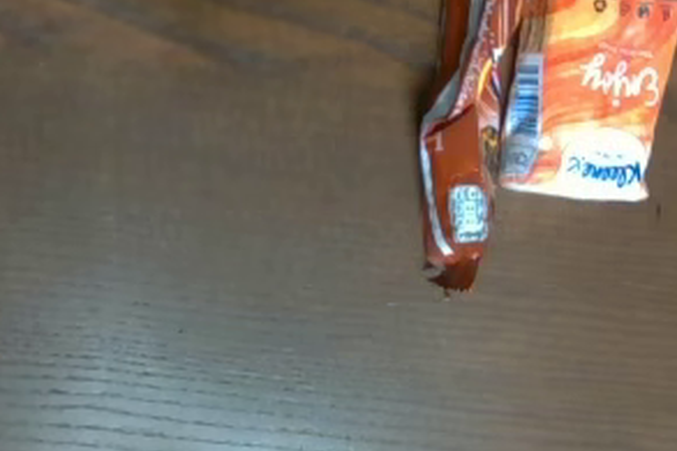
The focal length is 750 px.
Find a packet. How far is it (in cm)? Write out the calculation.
Location: (599, 38)
Edge pixels: (516, 78), (659, 106)
Size in pixels = √((659 − 516)² + (106 − 78)²) = 146 px
Actual size ≈ 5.2 cm
Distance from the camera = focal length × actual size ÷ size in pixels = 750 × 5.2 ÷ 146 = 26.7 cm
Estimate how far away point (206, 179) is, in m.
0.281
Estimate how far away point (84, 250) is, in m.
0.281
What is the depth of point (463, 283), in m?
0.269
